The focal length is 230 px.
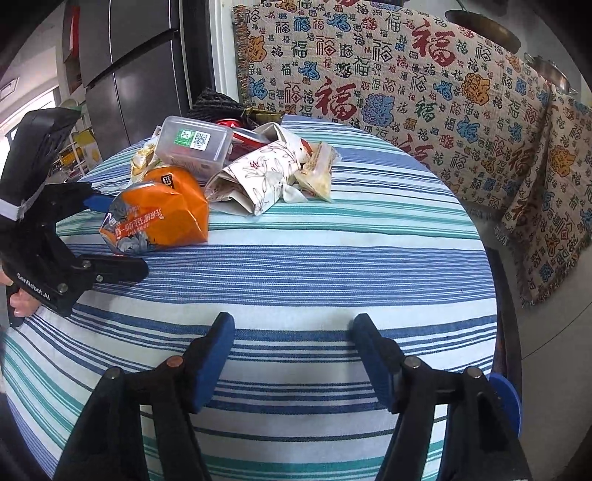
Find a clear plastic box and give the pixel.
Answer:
(192, 145)

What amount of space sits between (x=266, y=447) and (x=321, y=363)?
0.053 m

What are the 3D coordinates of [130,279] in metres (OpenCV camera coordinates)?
(-0.111, 0.017, 0.127)

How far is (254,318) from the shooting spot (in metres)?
0.127

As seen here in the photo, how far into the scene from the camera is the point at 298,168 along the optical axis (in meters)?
0.212

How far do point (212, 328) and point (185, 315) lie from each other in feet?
0.125

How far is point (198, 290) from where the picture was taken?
0.455 ft

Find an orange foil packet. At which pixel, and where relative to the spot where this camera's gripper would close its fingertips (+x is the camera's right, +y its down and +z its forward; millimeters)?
[162, 214], offset (-91, -65, 9)

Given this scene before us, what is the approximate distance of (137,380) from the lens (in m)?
0.060

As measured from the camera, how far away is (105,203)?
16.3cm

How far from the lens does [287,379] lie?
10.3cm

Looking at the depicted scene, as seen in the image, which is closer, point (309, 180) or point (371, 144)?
point (309, 180)

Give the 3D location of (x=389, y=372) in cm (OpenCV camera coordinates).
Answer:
(3.5, 4.2, 6.8)

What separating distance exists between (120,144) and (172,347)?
1.191 meters

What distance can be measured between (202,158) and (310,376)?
0.162 metres

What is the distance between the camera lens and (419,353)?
0.109 m

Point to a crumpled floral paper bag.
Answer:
[258,177]

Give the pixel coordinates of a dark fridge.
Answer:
(129, 74)

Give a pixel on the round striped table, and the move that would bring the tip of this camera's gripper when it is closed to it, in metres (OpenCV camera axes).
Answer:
[333, 266], offset (0.027, -0.029, 0.025)

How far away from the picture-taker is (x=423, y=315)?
0.126 meters

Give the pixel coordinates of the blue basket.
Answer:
(507, 399)

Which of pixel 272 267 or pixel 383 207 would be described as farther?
pixel 383 207

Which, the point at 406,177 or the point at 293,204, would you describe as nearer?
the point at 293,204
